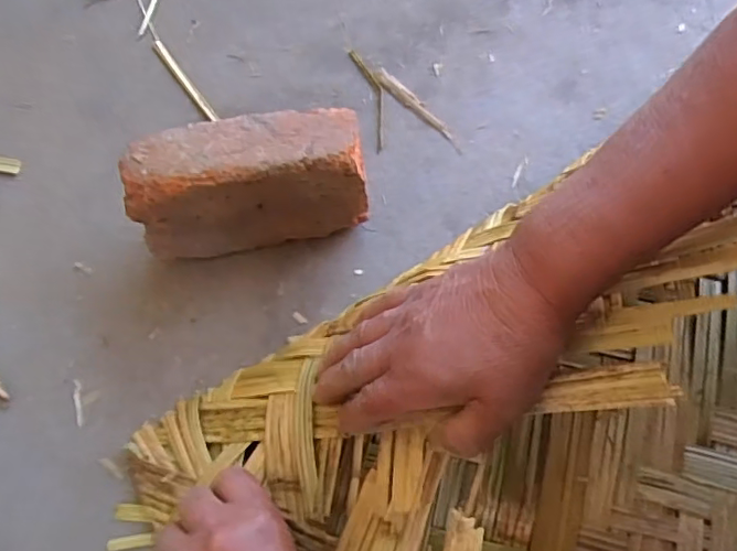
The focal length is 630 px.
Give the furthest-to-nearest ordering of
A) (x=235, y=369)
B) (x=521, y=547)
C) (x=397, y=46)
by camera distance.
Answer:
(x=397, y=46) → (x=235, y=369) → (x=521, y=547)

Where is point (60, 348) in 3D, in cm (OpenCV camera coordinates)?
(-22.6, 5.4, 46.0)

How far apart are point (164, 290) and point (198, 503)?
180mm

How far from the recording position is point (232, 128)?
0.395 m

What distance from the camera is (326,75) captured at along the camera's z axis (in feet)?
1.757

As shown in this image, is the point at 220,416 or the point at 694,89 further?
the point at 220,416

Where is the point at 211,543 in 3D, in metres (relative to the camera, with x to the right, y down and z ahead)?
(-0.080, 0.136, 0.318)

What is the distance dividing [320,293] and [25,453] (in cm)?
23.2

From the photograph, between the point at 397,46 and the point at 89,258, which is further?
the point at 397,46

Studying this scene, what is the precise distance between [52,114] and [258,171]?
25.2cm

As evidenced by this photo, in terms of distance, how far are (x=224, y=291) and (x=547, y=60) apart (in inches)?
12.88

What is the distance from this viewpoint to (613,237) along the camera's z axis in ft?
0.906

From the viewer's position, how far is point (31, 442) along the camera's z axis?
43.8 cm

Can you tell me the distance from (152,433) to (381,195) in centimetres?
24.2

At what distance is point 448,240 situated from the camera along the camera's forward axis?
48.2cm

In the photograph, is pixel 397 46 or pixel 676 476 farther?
pixel 397 46

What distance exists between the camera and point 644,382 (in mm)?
301

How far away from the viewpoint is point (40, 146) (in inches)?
20.48

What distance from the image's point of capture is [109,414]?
0.443 m

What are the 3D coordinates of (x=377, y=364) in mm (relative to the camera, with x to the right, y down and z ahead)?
(5, 49, 348)

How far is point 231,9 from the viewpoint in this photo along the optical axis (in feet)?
1.844

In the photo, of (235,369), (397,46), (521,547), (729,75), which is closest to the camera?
(729,75)

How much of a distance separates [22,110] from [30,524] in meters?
0.331
